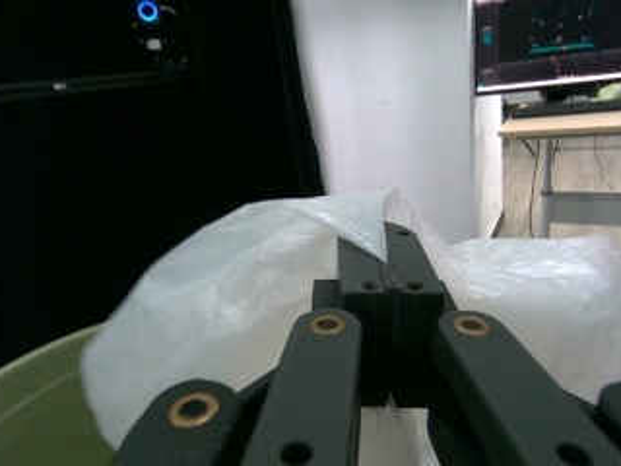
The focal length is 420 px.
The range from the camera to the monitor seen at (606, 39) is 141 cm.
The camera is separated from pixel (528, 179) by 309 cm.
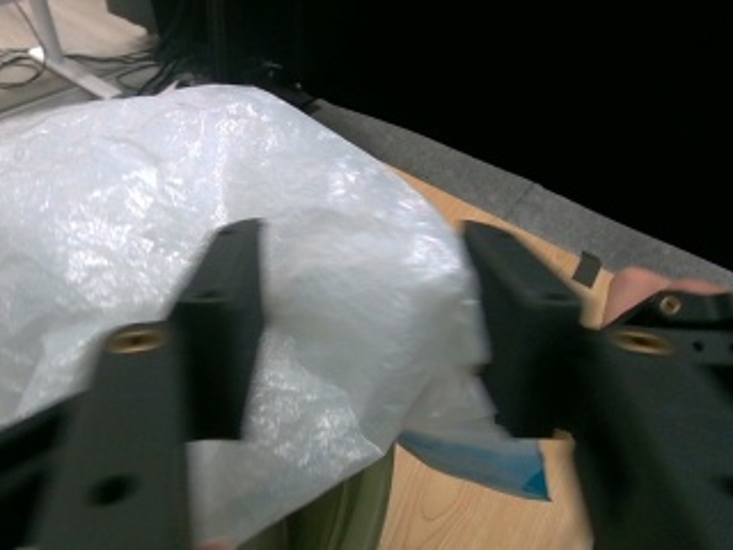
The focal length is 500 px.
The range from the camera to pixel (477, 505) is 34 cm.
The camera is separated from pixel (321, 74) by 153 cm.
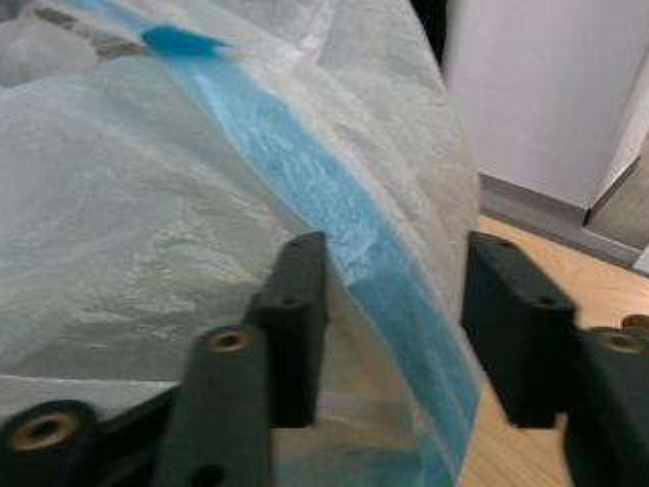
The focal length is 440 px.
The range from the camera to pixel (501, 108) is 172 cm.
The camera is separated from pixel (568, 88) by 153 cm.
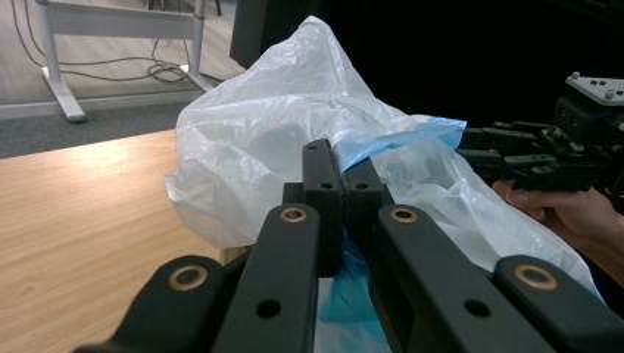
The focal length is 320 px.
The range from the camera to pixel (81, 113) is 143 cm.
The camera is separated from pixel (122, 265) by 33 cm.
